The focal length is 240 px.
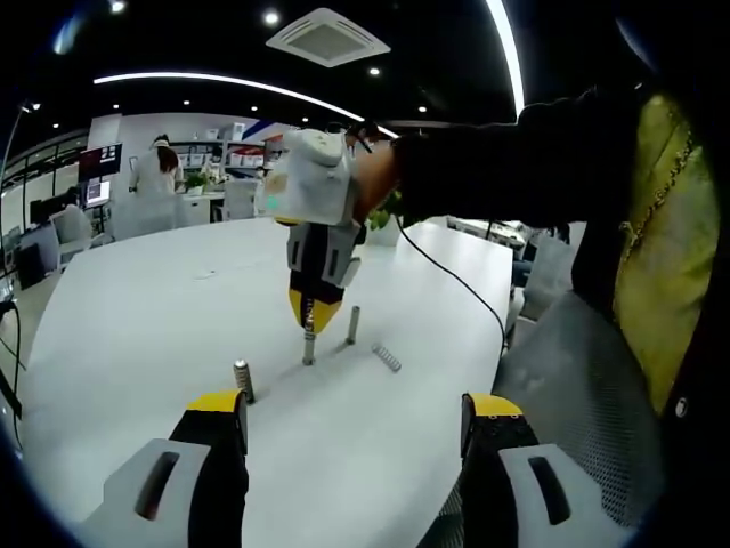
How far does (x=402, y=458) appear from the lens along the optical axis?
0.186 meters

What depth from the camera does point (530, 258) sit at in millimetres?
2719

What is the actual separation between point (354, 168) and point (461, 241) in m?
1.354

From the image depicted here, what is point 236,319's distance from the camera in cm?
35.3

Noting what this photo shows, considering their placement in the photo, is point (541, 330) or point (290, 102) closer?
point (541, 330)

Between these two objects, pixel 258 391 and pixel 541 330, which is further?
pixel 541 330

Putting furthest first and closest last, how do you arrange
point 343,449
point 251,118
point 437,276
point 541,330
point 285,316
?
point 251,118 → point 437,276 → point 285,316 → point 541,330 → point 343,449

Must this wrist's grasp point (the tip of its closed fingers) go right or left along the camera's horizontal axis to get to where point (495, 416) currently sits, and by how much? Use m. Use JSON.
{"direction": "right", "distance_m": 0.053}

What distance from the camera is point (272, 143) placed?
3428mm

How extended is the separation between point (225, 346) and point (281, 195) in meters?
0.234

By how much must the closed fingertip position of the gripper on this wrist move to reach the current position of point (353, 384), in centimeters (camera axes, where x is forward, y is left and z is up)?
(15.9, 1.2, -6.2)

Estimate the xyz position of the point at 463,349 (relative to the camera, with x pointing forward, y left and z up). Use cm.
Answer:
(36.6, -17.3, -10.9)

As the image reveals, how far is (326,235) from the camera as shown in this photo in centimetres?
24.5

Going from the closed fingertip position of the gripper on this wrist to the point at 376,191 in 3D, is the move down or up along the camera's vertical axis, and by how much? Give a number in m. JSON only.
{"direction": "up", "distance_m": 0.151}

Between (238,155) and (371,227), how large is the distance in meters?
5.173

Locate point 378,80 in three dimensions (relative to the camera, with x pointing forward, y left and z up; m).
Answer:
(3.016, -0.315, 3.476)

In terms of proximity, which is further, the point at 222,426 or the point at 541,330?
the point at 541,330

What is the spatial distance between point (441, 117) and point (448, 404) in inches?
205.52

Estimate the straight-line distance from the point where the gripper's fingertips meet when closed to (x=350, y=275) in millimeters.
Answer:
140

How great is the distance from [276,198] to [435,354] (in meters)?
0.309

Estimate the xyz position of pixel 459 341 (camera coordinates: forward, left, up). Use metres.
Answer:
(0.388, -0.174, -0.101)

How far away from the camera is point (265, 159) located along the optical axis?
3649 millimetres

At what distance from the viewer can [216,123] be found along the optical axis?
3.659 metres

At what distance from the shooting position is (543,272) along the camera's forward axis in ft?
3.315

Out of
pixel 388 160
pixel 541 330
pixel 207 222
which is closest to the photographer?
pixel 388 160

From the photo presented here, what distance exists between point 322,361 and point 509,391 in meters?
0.270

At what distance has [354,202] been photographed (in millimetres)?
211
